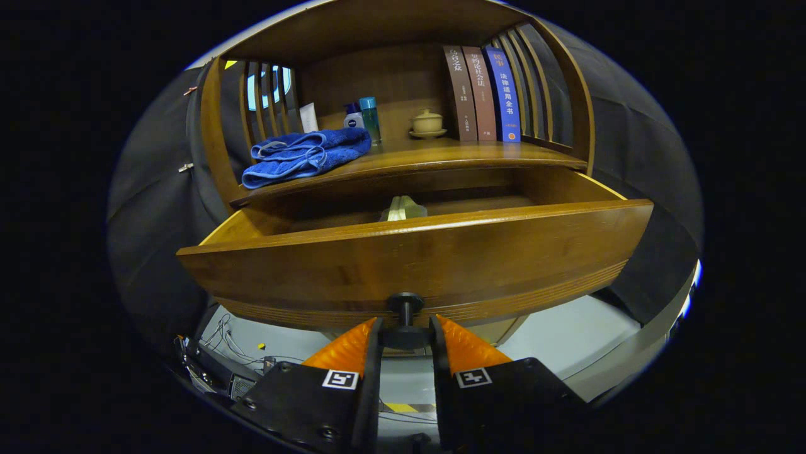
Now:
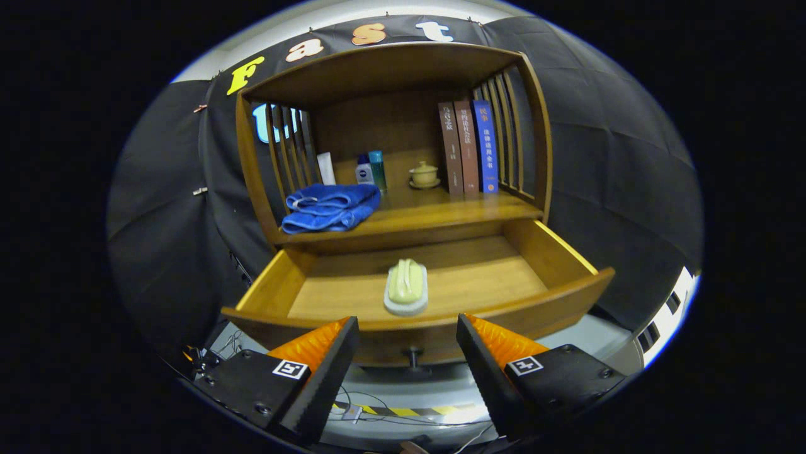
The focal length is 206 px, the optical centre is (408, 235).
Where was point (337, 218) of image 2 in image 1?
[306, 160]
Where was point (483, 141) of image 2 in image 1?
[500, 85]
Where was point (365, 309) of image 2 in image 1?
hidden
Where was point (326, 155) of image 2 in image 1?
[309, 106]
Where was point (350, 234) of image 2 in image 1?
[322, 178]
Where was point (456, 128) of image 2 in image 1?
[467, 71]
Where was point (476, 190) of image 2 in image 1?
[493, 138]
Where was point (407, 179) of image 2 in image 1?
[407, 129]
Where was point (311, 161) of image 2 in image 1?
[293, 113]
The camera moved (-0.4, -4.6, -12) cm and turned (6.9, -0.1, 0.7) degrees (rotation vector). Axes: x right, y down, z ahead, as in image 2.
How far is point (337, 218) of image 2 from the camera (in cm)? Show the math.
In image 1: (306, 160)
Lens distortion: too large to triangulate
Depth ≈ 36.2 cm
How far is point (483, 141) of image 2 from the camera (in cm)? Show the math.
In image 1: (500, 85)
Lens distortion: too large to triangulate
Depth ≈ 40.7 cm
